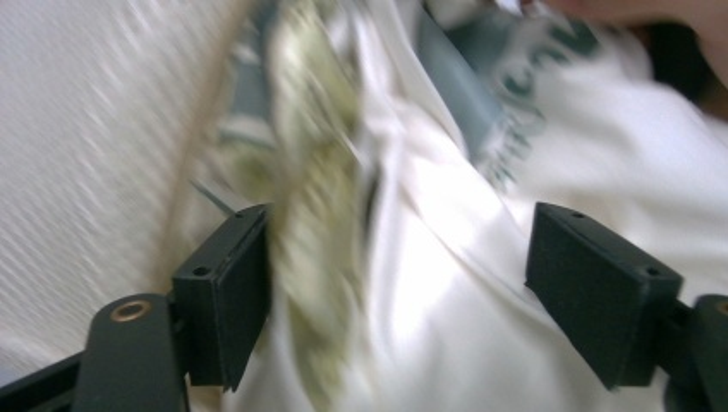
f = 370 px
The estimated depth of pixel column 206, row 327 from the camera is 7 centimetres.
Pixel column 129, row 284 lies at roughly 16 centimetres from the camera.
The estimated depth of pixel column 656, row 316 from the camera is 7 centimetres.
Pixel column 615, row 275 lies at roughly 7 centimetres from the camera.
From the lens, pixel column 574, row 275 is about 9 centimetres away.
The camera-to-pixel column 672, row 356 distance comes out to 7 centimetres.
